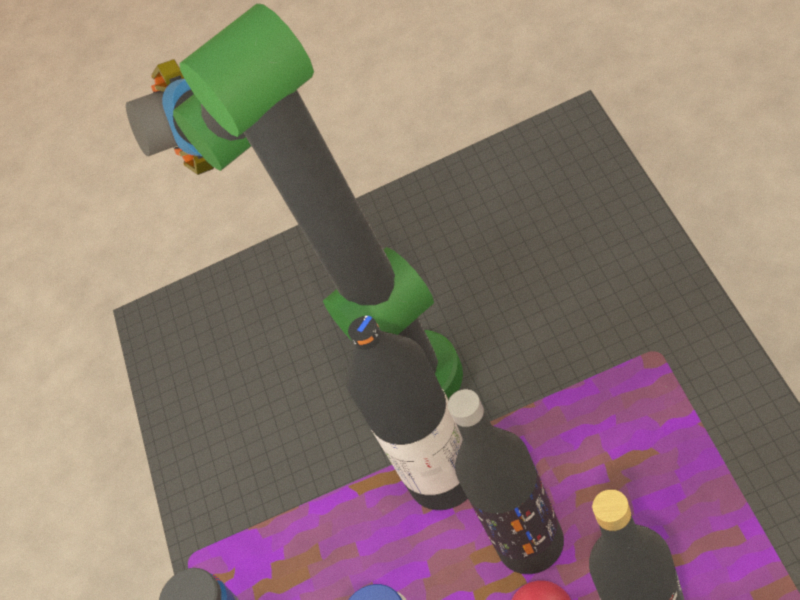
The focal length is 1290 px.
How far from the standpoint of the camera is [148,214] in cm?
316.5

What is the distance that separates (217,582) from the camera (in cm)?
136.3

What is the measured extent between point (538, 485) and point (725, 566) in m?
0.223

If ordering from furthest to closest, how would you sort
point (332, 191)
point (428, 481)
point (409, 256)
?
1. point (409, 256)
2. point (428, 481)
3. point (332, 191)

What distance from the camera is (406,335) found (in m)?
1.476

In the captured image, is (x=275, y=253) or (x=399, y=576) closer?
(x=399, y=576)

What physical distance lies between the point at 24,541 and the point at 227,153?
5.035ft

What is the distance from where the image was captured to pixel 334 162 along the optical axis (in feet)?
4.280

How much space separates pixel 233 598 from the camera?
4.540 ft

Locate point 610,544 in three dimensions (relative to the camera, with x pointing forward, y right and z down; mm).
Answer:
(1123, 183, 213)

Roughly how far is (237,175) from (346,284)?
5.949 ft

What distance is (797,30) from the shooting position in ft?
9.527

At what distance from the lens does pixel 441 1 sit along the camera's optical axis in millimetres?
3313

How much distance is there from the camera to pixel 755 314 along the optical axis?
8.223 feet

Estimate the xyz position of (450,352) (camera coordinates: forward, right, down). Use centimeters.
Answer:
(156.7, 6.1, 6.4)

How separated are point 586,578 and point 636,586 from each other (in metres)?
0.238

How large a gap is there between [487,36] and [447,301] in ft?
5.476

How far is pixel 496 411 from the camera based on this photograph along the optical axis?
154.1 cm

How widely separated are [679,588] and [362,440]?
1.586 ft

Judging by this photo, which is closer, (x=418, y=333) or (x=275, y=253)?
(x=418, y=333)

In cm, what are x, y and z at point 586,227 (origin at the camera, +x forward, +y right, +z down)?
(166.4, 24.1, -9.4)

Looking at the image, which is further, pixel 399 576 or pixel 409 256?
pixel 409 256

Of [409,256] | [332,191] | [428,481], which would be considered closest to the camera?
[332,191]
